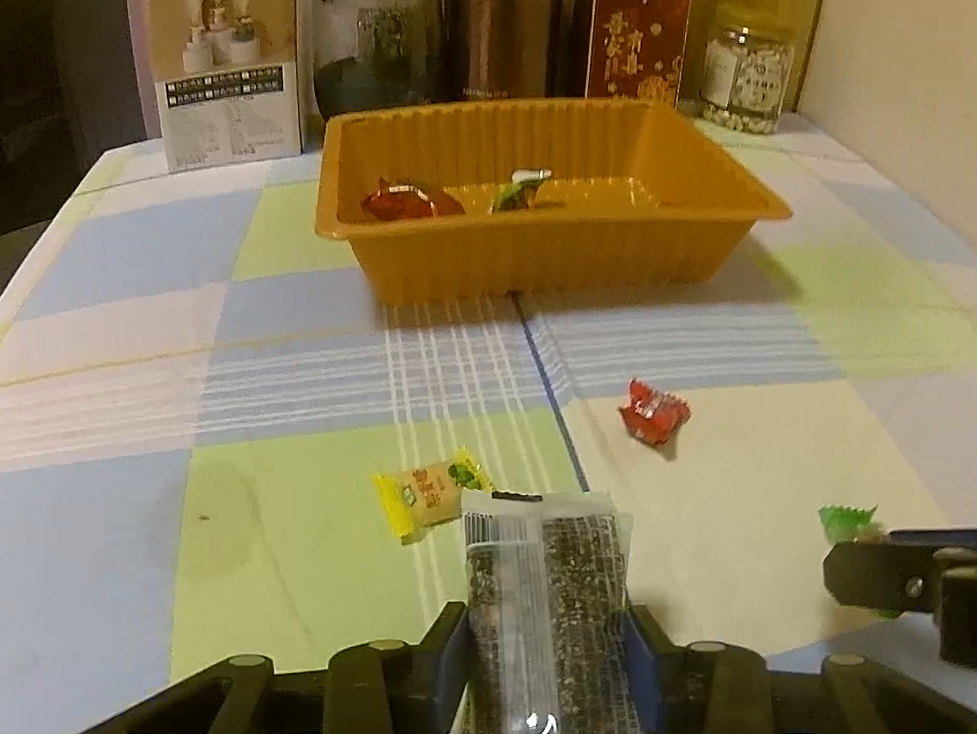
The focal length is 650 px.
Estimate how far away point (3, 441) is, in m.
0.26
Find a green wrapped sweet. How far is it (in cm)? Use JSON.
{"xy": [524, 192], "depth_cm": 41.1}
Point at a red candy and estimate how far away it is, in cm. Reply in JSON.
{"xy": [652, 418], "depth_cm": 29.0}
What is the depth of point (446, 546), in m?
0.25
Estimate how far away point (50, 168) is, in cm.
55.5
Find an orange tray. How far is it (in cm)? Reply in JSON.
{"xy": [559, 263], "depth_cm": 35.2}
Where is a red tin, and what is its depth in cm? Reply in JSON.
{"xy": [634, 39], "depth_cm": 52.9}
